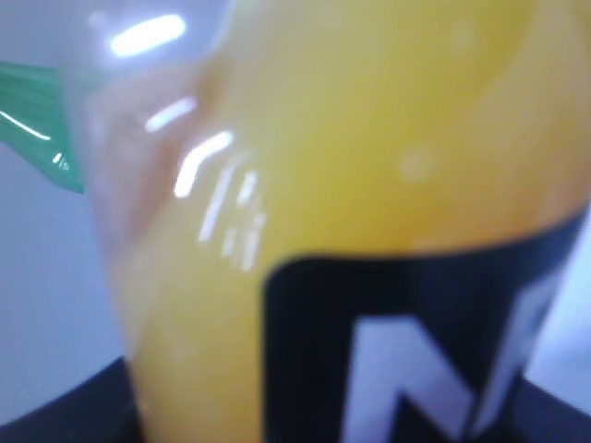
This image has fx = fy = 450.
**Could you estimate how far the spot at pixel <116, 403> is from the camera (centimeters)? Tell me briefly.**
From where the picture was taken, the spot at pixel <116, 403> is about 7.1 centimeters away.

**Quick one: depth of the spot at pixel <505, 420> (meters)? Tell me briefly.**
The depth of the spot at pixel <505, 420> is 0.067 meters.

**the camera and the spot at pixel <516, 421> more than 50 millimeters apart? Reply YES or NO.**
YES

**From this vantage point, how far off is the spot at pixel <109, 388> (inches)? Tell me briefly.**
In camera coordinates, the spot at pixel <109, 388> has a depth of 3.0 inches.

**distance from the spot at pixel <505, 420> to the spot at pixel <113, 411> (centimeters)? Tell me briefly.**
The distance from the spot at pixel <505, 420> to the spot at pixel <113, 411> is 5.8 centimeters.

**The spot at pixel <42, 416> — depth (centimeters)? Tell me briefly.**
From where the picture was taken, the spot at pixel <42, 416> is about 6.6 centimeters away.

